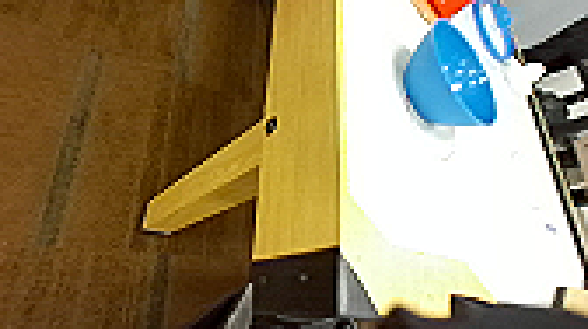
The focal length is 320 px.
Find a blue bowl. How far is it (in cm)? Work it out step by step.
Location: (446, 82)
Edge pixels: (425, 39), (467, 124)
Span in pixels = sqrt((467 - 425)^2 + (124 - 39)^2) = 95 px
Real span ≈ 11.8 cm
Depth = focal length * real span / span in pixels = 320 * 11.8 / 95 = 39.7 cm
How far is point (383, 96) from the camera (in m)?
0.41
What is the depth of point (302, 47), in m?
0.41
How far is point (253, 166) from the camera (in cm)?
44.8
